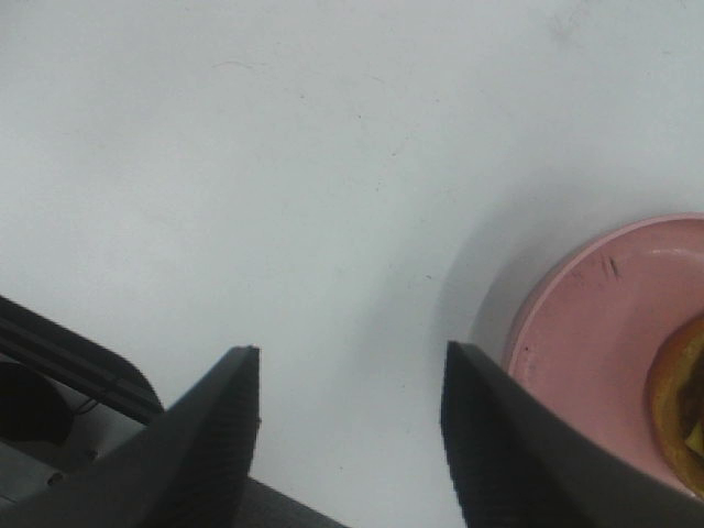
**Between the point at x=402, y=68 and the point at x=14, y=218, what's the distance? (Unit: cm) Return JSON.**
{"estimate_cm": 22.0}

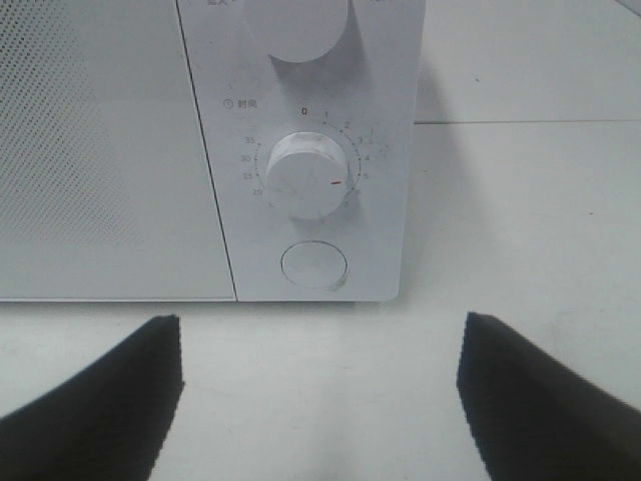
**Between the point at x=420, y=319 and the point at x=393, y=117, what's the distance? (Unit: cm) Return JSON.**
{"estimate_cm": 13.5}

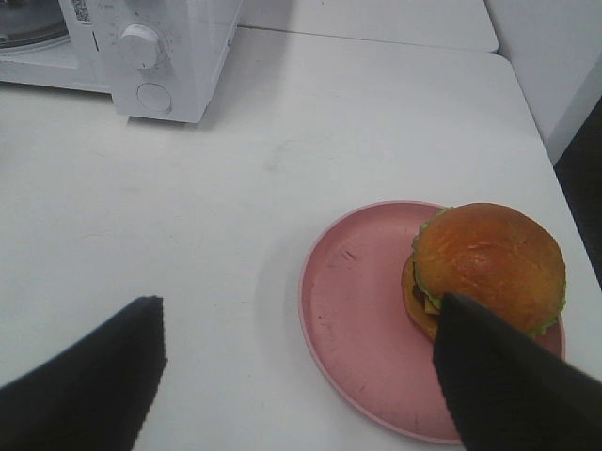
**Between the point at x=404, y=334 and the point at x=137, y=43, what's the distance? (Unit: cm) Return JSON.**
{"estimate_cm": 34.7}

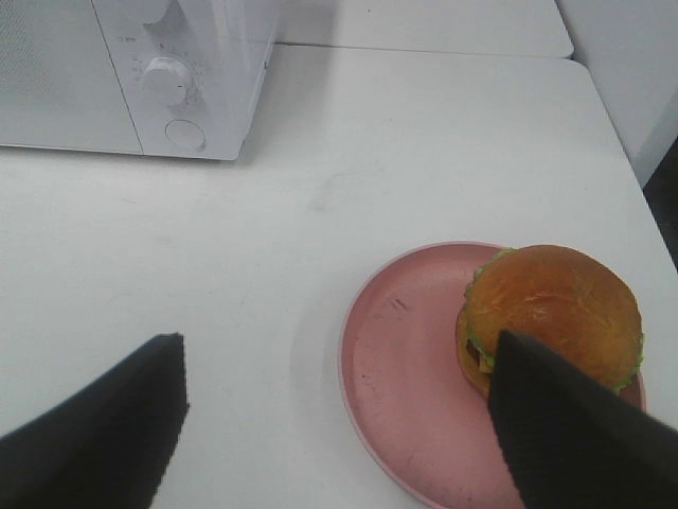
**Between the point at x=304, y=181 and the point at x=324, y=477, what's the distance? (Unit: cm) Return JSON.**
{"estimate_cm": 27.4}

